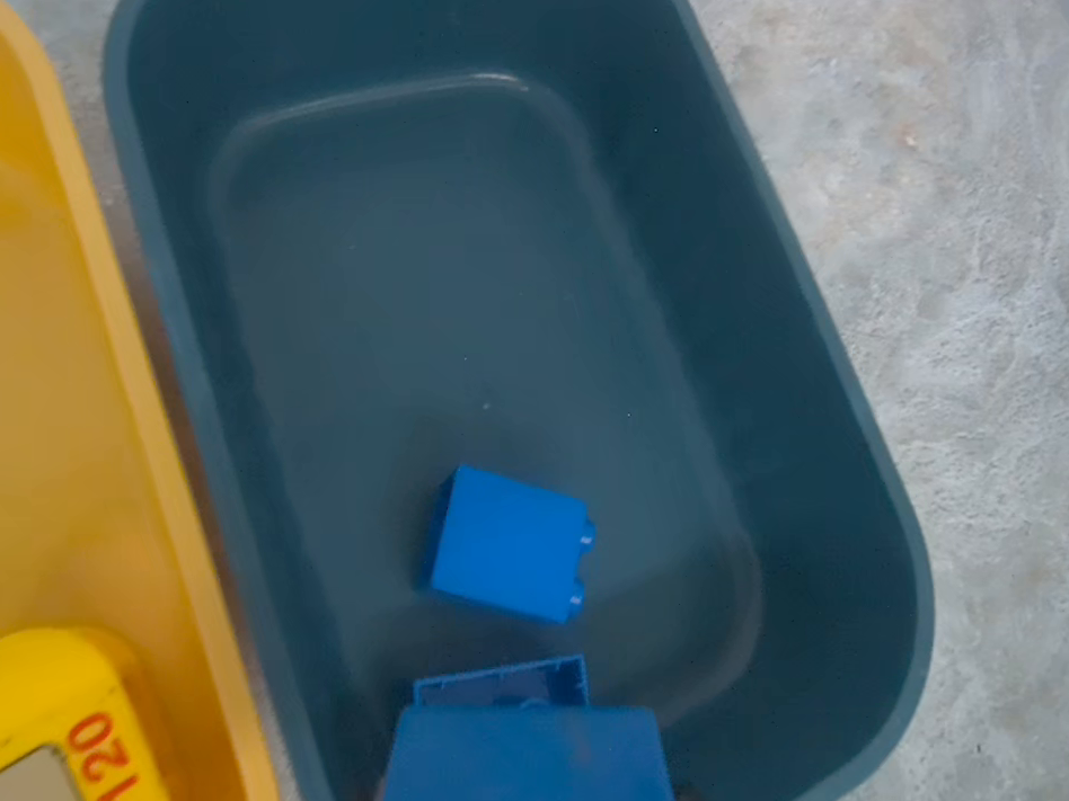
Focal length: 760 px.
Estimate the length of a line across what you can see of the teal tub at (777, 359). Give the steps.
True size ≈ 16.3 cm
Edge pixels: (203, 467), (820, 295)
Apparent size = √((820 - 203)² + (467 - 295)²) = 641 px
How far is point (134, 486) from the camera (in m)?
0.212
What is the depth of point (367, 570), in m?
0.222
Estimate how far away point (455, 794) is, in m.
0.076
